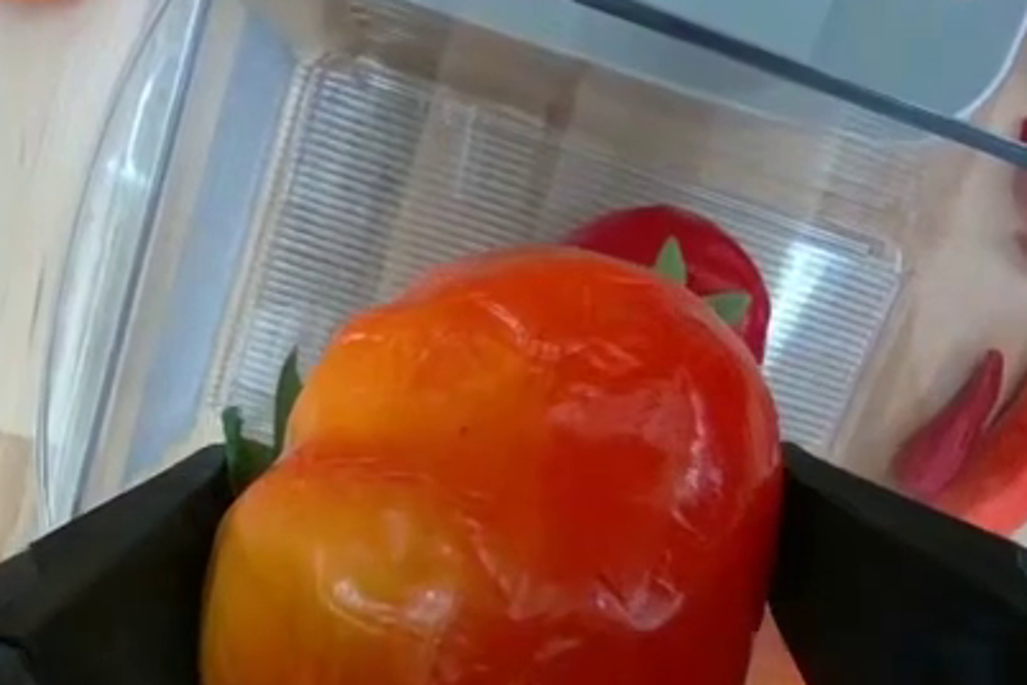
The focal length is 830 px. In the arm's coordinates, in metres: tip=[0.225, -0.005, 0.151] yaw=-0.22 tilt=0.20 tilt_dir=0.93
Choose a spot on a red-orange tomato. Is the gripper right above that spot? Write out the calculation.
Red-orange tomato: at (494, 545)
Where the gripper would land: (496, 489)
Offset right in the picture: about -0.006 m
Offset up in the picture: about 0.006 m, after correcting for the viewing angle (in raw pixels, the point is below the landing spot)
Picture right, in the arm's axes = (cos(yaw), sin(yaw)) = (cos(-0.22), sin(-0.22)) = (0.976, -0.218)
Picture up, in the arm's axes = (-sin(yaw), cos(yaw)) = (0.218, 0.976)
Move = offset right * picture right + offset up * picture up = -0.006 * (0.976, -0.218) + 0.006 * (0.218, 0.976) = (-0.005, 0.007) m
Target = tip + move = (0.225, -0.005) + (-0.005, 0.007) = (0.220, 0.002) m
Length of the move = sqrt((-0.005)^2 + 0.007^2) = 0.009 m
Lined up (within 0.02 m)? 0.009 < 0.02, so yes
